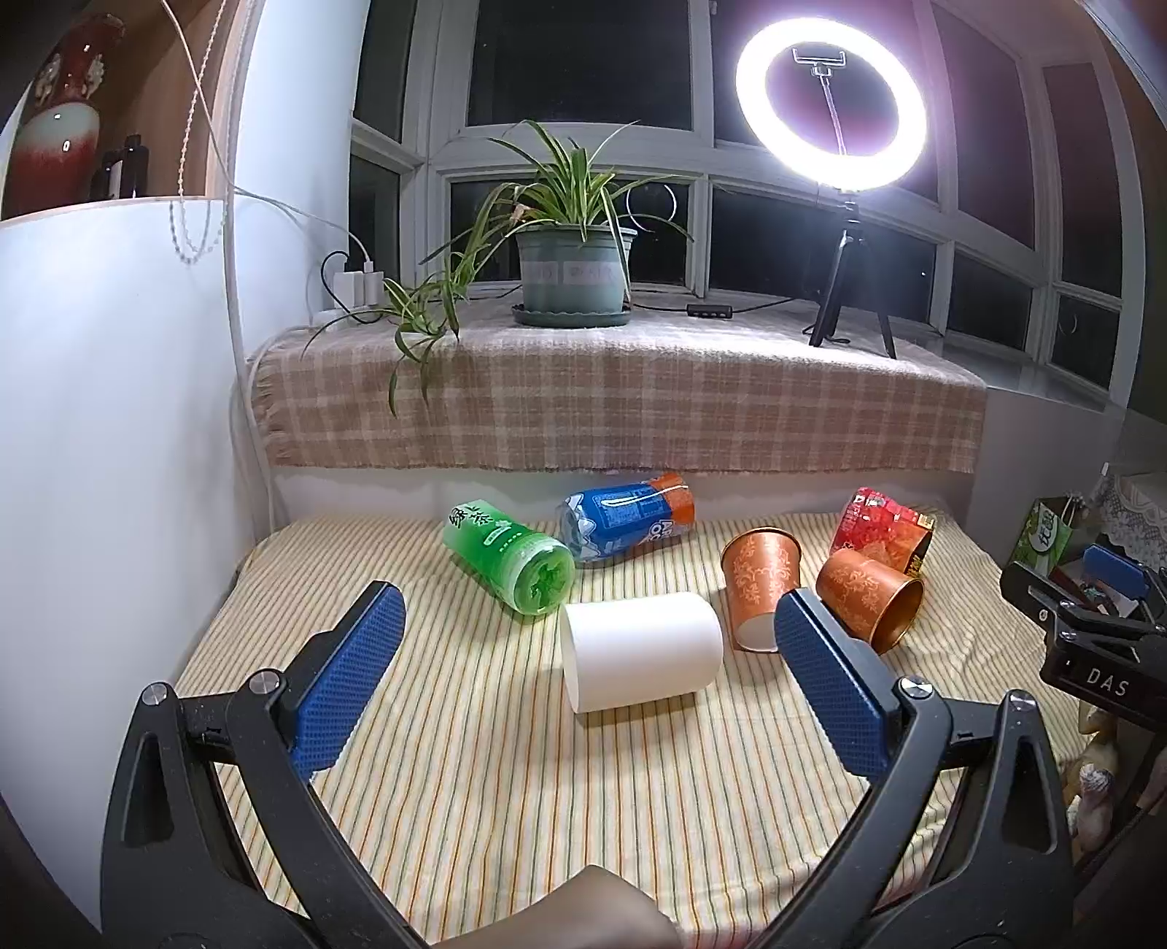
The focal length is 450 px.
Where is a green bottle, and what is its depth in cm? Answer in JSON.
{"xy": [524, 565], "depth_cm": 32.8}
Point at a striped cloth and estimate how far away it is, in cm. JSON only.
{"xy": [467, 789], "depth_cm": 21.0}
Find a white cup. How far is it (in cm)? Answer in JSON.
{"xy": [650, 647], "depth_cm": 25.0}
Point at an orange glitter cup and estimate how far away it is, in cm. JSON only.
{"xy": [764, 558], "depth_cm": 33.0}
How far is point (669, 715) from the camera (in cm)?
26.7
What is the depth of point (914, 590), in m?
0.295
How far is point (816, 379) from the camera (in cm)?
42.5
